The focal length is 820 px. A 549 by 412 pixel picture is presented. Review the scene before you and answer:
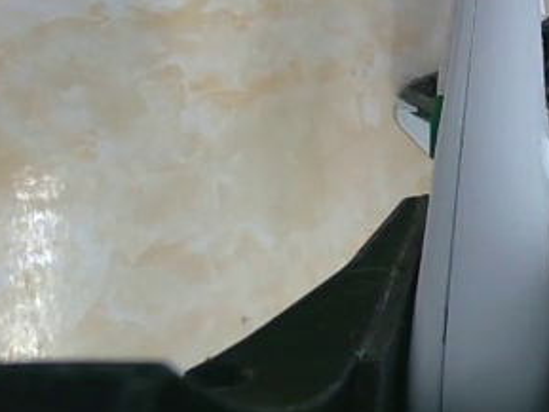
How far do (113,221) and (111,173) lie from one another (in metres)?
0.02

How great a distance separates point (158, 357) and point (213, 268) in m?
0.04

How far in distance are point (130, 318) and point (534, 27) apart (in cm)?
22.2

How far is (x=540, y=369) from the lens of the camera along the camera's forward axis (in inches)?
3.68

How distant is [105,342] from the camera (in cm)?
33.2

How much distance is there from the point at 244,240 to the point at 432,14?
16.7 centimetres

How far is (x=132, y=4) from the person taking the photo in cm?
33.1

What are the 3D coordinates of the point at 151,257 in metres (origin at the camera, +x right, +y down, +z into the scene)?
(-0.044, 0.019, 0.342)

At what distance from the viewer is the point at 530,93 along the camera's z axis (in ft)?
0.45

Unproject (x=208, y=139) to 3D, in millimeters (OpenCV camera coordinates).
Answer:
(-25, -28, 355)

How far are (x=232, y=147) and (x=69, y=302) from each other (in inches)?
3.45

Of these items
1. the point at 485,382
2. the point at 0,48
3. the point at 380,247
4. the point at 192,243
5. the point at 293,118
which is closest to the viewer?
the point at 485,382

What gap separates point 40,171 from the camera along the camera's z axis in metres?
0.32

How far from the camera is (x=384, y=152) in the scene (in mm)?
417

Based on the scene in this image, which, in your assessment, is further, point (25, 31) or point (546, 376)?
point (25, 31)

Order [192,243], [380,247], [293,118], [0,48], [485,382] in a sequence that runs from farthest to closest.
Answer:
[293,118] → [192,243] → [0,48] → [380,247] → [485,382]

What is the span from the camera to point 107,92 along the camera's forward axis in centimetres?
32.8

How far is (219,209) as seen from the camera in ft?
1.18

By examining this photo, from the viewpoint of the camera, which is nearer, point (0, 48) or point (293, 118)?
point (0, 48)

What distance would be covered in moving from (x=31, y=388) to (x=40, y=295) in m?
0.29

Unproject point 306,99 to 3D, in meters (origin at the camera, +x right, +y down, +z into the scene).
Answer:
(0.016, -0.049, 0.385)

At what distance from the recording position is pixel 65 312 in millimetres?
322

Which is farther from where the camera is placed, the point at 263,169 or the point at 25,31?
the point at 263,169
